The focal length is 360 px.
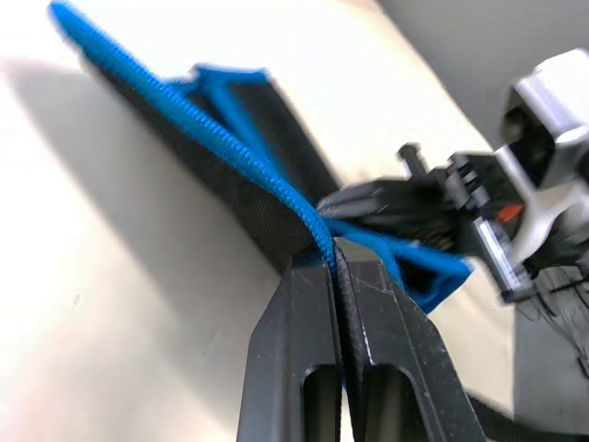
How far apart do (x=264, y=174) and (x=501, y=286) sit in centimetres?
13.8

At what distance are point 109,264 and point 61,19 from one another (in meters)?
0.088

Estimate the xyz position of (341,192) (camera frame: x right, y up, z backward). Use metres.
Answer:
(0.024, 0.014, -0.188)

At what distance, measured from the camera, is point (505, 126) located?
17.8cm

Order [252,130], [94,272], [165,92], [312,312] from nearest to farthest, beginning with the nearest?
[312,312]
[165,92]
[94,272]
[252,130]

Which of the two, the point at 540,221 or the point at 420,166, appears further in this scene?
the point at 420,166

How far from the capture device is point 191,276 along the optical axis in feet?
0.535

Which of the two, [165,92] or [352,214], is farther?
[352,214]

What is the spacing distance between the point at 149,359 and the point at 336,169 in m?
0.205

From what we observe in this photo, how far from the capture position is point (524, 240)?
19.4cm

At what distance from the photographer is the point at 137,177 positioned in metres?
0.173

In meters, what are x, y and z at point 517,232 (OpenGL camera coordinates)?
(0.121, -0.006, -0.194)

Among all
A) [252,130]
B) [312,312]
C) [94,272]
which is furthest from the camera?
[252,130]

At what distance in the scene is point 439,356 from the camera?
61mm

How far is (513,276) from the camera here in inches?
6.67

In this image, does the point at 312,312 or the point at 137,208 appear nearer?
the point at 312,312

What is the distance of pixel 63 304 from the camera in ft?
0.423

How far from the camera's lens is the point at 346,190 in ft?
0.617

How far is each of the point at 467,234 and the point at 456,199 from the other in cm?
2.0

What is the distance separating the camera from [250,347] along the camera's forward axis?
2.57 inches

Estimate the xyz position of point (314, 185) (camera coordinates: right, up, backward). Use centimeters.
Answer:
(1.4, 2.5, -25.8)

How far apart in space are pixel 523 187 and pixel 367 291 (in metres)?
0.156
